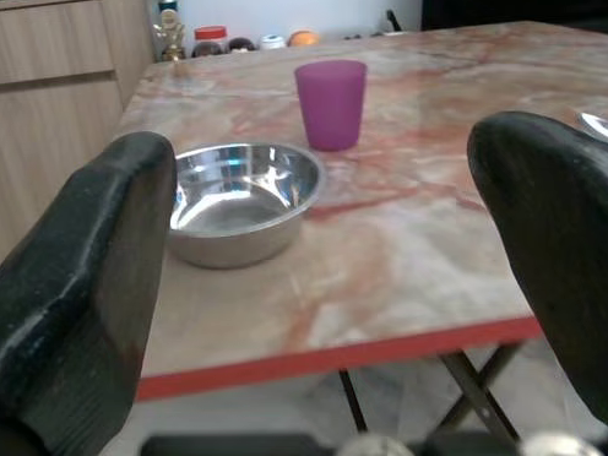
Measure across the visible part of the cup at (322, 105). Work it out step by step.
Physical span ≈ 6.1 cm
Edge pixels: (300, 105), (363, 105)
Span in the image = 363 - 300 = 63 px
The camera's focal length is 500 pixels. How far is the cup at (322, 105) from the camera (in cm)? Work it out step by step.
Distance = focal length · physical span / span in the image = 500 · 6.1 / 63 = 48.4 cm
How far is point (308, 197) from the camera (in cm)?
33.5
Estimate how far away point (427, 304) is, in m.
0.29
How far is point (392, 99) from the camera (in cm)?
65.1
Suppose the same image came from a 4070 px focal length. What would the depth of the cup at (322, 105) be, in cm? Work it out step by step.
Distance = focal length · physical span / span in the image = 4070 · 6.1 / 63 = 394.1 cm
